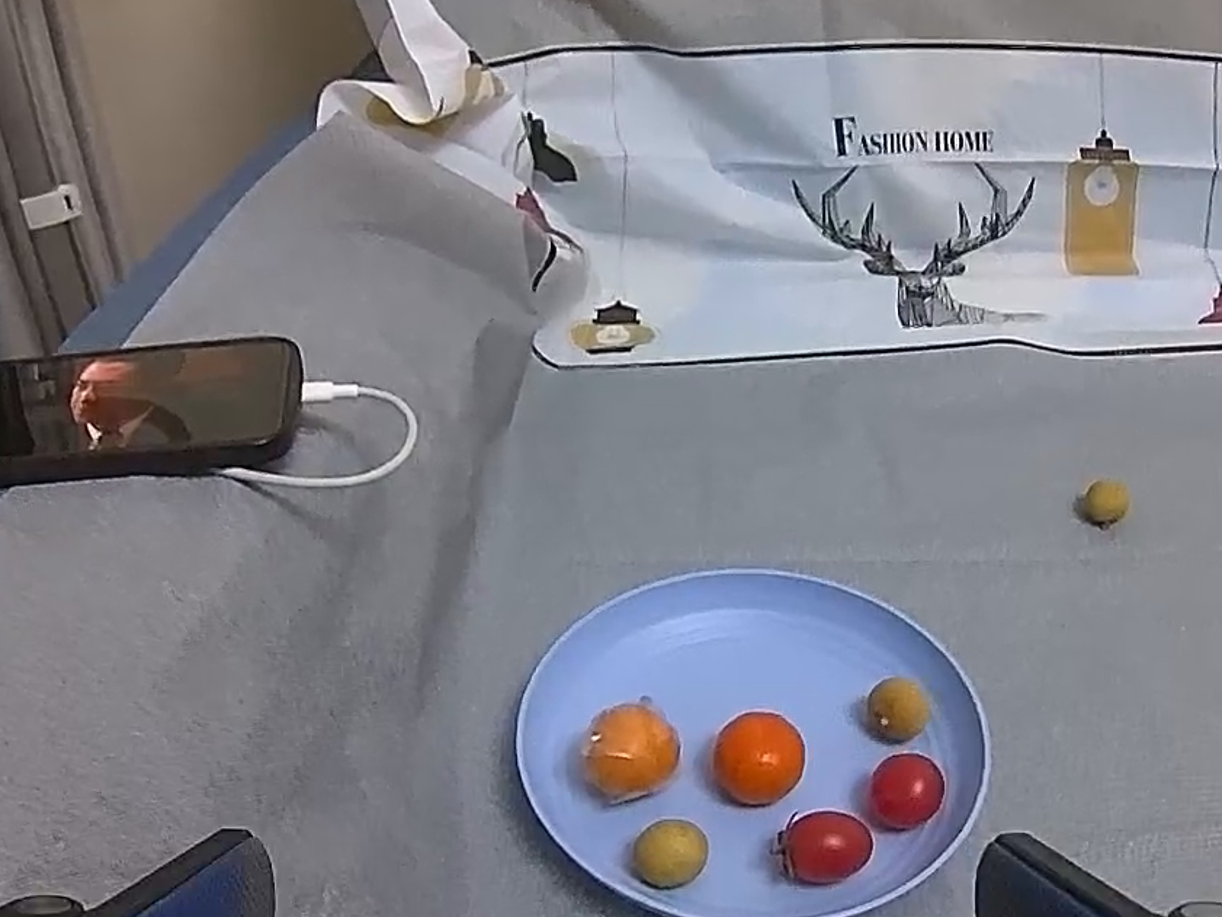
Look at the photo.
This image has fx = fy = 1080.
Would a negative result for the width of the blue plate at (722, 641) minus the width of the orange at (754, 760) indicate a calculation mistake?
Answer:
yes
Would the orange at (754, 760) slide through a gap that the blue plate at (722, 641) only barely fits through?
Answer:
yes
